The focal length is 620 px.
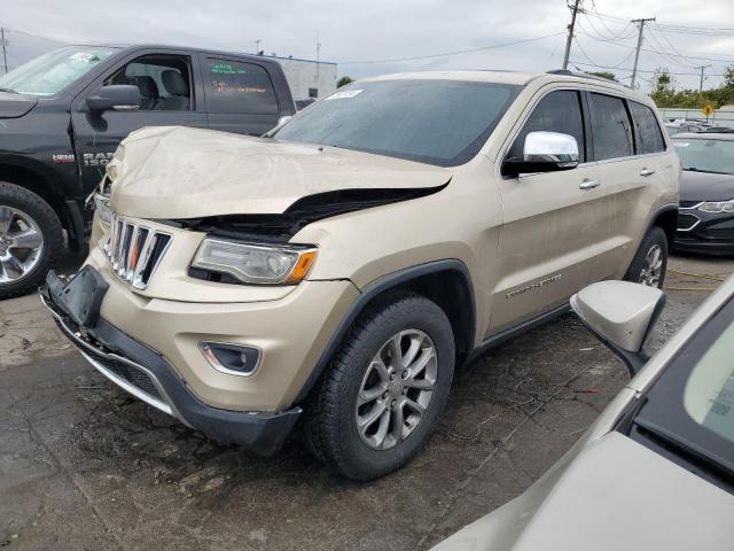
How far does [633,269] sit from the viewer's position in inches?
179

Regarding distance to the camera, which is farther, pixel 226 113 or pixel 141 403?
pixel 226 113

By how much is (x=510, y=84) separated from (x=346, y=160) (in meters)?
1.21

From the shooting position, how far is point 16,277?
14.8 feet

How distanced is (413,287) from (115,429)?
62.1 inches

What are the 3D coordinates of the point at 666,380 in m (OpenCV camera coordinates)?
(0.68, 0.24, 1.39)

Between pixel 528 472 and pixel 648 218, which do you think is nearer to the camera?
pixel 528 472

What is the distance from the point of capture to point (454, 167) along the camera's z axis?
9.42 feet

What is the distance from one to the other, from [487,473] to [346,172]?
1.46 m

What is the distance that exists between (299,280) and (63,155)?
10.9 feet

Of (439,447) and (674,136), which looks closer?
(439,447)

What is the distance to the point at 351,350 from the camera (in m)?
2.32

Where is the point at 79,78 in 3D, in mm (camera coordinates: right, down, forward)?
(-2243, -1535, 4828)

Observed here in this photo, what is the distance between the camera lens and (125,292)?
7.76ft

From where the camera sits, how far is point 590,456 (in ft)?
4.04

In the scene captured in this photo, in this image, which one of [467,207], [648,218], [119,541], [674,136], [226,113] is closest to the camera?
[119,541]

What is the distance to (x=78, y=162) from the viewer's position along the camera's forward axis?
4695 mm

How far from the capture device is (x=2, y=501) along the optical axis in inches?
94.7

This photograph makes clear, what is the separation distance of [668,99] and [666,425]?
72.8m

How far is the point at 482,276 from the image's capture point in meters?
2.88

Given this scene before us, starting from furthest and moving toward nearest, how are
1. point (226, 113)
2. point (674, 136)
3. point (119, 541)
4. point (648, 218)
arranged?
point (674, 136) > point (226, 113) > point (648, 218) > point (119, 541)

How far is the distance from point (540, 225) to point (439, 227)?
0.88 m

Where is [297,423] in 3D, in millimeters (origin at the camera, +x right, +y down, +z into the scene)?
(-274, 582, 2443)
